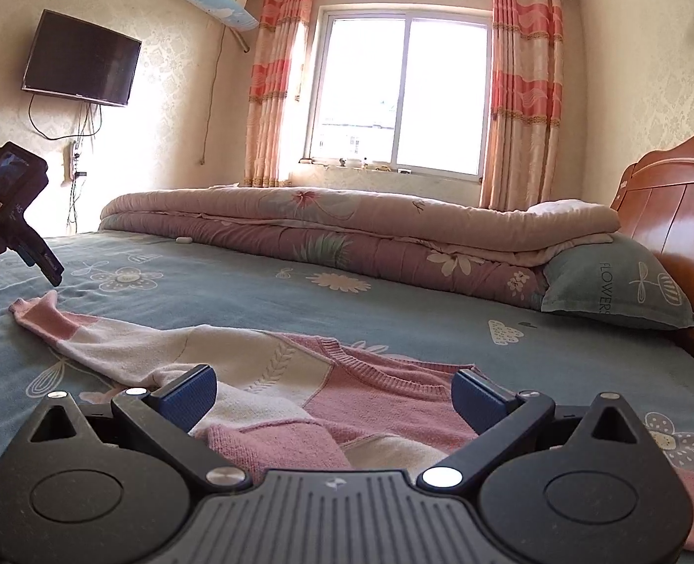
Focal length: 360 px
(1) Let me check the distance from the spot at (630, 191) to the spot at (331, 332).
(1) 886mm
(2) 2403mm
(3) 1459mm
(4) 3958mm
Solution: 3
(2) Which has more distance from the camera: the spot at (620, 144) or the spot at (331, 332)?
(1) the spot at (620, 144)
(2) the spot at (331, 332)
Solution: 1
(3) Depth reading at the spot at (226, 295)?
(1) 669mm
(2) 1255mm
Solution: 1
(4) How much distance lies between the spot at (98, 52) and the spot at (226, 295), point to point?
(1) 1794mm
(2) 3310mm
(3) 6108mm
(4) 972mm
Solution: 1
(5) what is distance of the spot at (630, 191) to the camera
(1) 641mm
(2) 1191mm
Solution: 2
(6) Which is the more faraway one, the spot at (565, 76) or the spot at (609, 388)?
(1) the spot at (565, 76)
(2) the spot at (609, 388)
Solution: 1
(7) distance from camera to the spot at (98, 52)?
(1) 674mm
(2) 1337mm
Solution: 2
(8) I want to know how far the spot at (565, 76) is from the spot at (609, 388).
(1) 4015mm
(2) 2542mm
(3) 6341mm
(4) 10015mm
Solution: 2
